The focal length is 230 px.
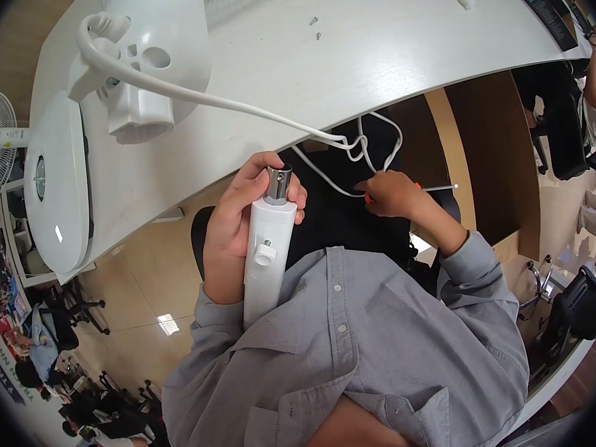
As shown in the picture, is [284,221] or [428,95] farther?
[428,95]

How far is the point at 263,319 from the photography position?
0.910 feet

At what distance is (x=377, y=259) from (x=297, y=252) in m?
0.147

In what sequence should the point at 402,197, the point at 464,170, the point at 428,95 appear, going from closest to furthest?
the point at 402,197 → the point at 428,95 → the point at 464,170

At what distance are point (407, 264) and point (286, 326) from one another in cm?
29.0

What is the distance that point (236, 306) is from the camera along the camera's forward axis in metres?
0.338

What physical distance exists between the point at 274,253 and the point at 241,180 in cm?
8.9

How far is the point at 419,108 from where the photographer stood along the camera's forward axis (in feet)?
1.712

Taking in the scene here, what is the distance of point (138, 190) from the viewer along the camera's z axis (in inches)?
10.66

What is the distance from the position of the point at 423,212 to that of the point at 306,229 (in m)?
0.240

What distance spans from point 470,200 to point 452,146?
146mm

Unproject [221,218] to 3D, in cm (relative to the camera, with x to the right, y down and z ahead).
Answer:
(-8.2, -0.4, 23.5)

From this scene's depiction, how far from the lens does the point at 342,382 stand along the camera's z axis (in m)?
0.175

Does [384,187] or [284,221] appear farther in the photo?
[384,187]

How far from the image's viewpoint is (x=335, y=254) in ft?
1.221

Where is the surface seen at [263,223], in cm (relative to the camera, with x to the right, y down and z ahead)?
(-3.5, 0.0, 23.1)

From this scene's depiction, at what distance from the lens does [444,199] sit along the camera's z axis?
0.436 m

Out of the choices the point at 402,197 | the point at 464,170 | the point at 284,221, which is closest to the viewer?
the point at 284,221

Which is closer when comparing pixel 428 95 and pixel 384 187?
pixel 384 187

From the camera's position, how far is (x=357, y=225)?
47.7cm

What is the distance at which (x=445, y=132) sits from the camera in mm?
415

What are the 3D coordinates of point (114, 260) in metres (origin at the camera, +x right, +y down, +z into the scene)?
(-1.266, 0.284, 1.195)

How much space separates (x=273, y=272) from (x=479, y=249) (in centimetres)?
32.5
